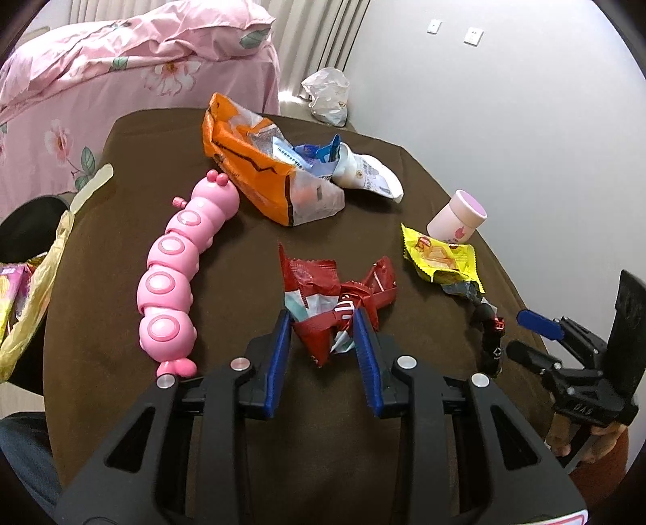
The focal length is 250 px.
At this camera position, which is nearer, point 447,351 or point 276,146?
point 447,351

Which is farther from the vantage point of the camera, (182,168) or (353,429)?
(182,168)

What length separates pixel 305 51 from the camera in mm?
1542

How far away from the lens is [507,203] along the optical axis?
2.055ft

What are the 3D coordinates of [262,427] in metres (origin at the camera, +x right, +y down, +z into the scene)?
(-0.030, 0.089, 0.106)

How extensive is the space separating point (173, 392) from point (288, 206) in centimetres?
15.8

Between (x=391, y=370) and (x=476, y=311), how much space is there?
0.539 ft

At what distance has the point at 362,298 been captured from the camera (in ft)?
0.42

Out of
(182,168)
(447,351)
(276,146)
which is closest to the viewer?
(447,351)

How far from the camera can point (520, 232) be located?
1.926 feet

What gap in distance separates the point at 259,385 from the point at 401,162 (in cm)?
46.0

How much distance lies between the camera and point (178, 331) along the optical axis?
0.332ft

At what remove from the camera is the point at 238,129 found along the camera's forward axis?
0.694 feet

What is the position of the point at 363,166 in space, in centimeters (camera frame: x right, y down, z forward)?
(4.9, -10.4, 27.0)

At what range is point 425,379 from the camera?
6.7 cm

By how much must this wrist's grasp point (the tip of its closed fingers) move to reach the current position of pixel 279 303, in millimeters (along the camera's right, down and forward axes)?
(-26, -5, 28)

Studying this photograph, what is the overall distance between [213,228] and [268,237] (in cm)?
4.6

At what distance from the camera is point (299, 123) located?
37.0 cm

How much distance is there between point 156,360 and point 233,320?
53mm

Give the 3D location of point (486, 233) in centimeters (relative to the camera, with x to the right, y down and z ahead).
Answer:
(57.9, -8.4, 72.2)

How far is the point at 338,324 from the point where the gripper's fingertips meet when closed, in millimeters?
21

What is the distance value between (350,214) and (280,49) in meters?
2.11

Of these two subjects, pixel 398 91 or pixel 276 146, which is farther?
pixel 398 91

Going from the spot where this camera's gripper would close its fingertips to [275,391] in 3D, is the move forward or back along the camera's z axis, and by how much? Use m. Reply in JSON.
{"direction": "back", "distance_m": 0.060}

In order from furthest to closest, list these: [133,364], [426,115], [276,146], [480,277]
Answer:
1. [426,115]
2. [480,277]
3. [276,146]
4. [133,364]

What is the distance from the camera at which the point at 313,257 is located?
194mm

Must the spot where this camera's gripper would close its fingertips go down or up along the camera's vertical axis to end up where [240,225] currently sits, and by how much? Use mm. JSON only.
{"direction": "up", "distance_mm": 60}
